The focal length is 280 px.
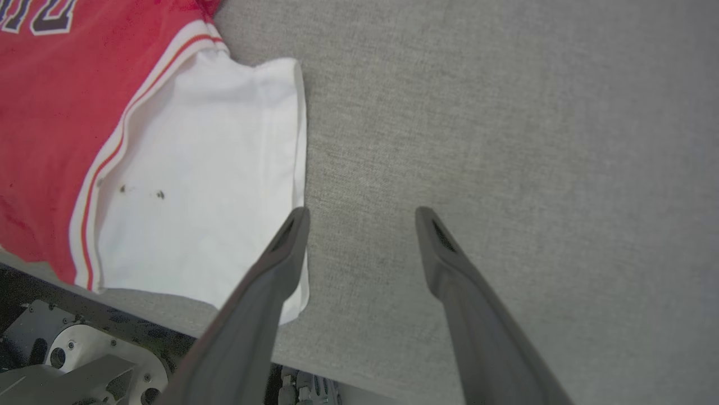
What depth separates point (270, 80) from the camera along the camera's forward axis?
142mm

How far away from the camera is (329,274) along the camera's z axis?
158 mm

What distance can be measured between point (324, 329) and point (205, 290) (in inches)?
2.80

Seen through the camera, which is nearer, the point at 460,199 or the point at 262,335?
the point at 262,335

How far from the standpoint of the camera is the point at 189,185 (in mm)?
150

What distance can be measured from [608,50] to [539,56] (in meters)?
0.040

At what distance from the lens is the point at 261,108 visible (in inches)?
5.84

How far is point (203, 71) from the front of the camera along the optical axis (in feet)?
0.473

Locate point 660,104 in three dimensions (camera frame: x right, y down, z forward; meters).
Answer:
(0.175, -0.055, 0.149)

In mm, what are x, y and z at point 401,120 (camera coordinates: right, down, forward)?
(25, -46, 157)

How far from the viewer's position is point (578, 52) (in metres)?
0.149

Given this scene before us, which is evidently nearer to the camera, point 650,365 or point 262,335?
point 262,335

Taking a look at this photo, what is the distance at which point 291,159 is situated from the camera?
5.90 inches

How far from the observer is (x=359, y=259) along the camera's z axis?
15.7 cm

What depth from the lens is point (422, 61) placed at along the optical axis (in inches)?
6.09

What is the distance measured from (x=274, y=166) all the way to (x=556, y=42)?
0.172 meters

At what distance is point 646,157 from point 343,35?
189mm

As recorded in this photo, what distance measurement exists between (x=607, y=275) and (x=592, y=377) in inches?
2.34

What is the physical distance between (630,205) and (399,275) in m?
0.140

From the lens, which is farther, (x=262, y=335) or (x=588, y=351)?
(x=588, y=351)

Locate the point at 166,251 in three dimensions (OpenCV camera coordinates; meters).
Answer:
(-0.108, 0.029, 0.152)
